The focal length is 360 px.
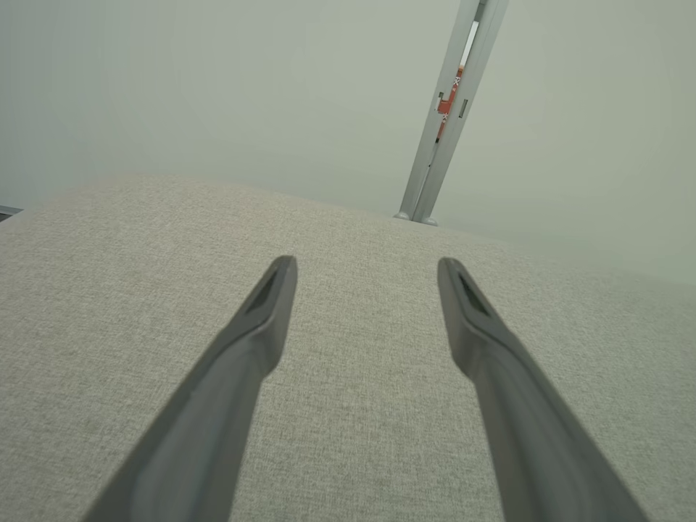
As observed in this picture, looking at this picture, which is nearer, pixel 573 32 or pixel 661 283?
pixel 661 283

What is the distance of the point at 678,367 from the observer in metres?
0.30

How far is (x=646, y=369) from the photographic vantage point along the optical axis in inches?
11.36

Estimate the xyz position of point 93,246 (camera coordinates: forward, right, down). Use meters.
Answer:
(0.296, -0.213, -0.012)

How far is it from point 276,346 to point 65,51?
849mm

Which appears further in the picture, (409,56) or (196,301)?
(409,56)

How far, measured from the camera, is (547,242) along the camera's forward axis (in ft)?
2.70

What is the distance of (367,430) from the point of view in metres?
0.20

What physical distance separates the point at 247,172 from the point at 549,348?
0.65 metres

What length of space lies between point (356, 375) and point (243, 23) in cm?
64.1

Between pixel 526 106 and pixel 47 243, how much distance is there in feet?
2.48

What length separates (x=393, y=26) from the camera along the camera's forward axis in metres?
0.60

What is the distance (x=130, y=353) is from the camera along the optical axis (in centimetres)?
21.7

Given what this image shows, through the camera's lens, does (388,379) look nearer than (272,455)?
No

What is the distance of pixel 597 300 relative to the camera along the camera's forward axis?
371mm

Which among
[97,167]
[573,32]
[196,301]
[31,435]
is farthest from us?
[97,167]

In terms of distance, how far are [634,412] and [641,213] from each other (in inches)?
29.06

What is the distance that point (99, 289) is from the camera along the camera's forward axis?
25.5 cm

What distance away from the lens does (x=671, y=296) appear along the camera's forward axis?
17.07 inches

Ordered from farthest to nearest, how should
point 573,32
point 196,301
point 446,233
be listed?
point 573,32, point 446,233, point 196,301

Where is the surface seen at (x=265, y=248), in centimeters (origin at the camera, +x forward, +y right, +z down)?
(33.2, -7.6, -1.2)

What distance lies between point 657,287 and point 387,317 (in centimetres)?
41.2

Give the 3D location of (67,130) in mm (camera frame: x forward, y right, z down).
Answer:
(709, -572, -267)
